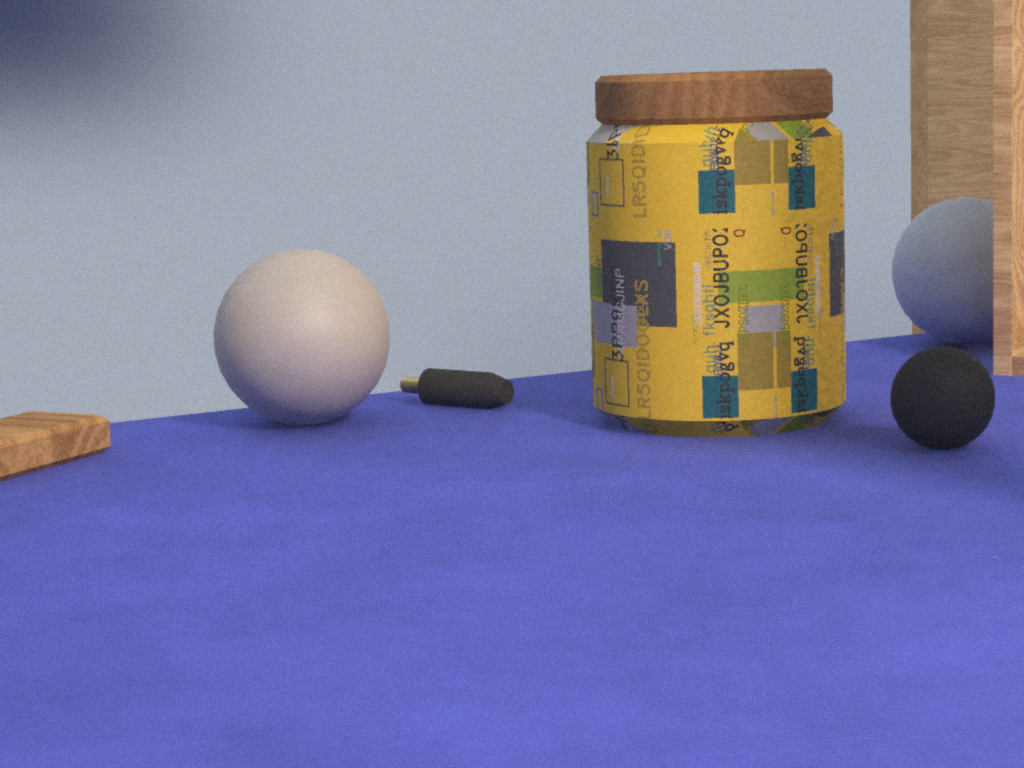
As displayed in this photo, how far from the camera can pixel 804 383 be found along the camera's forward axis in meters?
0.657

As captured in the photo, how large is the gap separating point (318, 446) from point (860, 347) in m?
0.270

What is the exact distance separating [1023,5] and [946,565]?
12.81 inches

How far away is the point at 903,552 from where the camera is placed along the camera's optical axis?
19.67 inches

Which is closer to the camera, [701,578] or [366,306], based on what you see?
[701,578]

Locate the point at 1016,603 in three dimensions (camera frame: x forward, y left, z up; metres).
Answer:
(0.450, -0.104, -0.045)

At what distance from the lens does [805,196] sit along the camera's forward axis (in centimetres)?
65.0

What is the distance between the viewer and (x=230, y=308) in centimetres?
68.7

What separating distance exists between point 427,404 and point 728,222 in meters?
0.144

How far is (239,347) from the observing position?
68.2 cm

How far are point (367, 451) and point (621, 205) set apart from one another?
0.106 meters

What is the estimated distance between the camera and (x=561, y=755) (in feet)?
1.185

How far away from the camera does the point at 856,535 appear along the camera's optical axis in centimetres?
51.9

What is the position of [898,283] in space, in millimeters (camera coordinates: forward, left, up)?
(841, -149, 39)

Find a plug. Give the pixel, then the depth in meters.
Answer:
(460, 388), 0.724 meters

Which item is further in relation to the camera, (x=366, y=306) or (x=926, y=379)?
(x=366, y=306)

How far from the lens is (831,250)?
662mm

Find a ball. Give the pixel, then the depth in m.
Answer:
(942, 398), 0.610 m

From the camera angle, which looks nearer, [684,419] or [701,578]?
[701,578]
